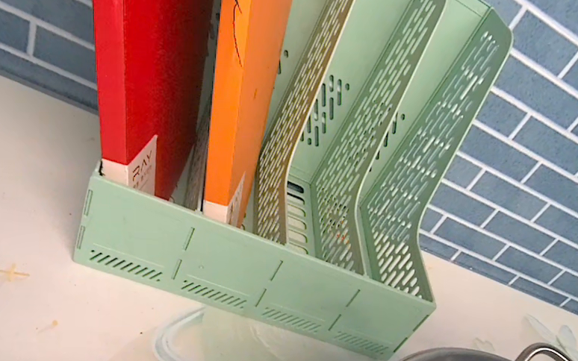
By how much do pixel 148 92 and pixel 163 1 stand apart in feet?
0.199

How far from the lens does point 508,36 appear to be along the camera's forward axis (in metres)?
0.537

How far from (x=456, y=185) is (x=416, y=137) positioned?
11.5cm

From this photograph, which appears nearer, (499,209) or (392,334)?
(392,334)

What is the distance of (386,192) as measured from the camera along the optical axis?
66.5 cm

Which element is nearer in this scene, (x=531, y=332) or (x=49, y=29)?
(x=49, y=29)

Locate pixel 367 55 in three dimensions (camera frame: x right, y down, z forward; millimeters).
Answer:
(91, -124, 610)

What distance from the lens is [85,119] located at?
1.930 ft

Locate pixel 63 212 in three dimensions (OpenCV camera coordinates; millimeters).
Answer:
(-204, 32, 473)

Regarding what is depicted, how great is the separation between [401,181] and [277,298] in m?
0.250

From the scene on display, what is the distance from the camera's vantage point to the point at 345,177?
0.587 m

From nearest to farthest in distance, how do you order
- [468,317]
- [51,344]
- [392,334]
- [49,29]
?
1. [51,344]
2. [392,334]
3. [49,29]
4. [468,317]

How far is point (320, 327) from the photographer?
489mm

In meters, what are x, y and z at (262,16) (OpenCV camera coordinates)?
(-0.018, -0.105, 0.400)

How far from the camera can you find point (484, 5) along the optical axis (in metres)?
0.584

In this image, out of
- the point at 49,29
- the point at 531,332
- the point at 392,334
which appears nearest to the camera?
the point at 392,334

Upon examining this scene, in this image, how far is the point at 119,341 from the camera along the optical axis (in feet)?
1.297

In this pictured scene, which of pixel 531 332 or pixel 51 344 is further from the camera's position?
pixel 531 332

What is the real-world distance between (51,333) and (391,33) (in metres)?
0.447

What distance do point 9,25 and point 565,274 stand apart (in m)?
0.829

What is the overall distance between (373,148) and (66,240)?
1.016ft

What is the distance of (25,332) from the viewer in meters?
0.369

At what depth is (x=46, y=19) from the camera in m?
0.593
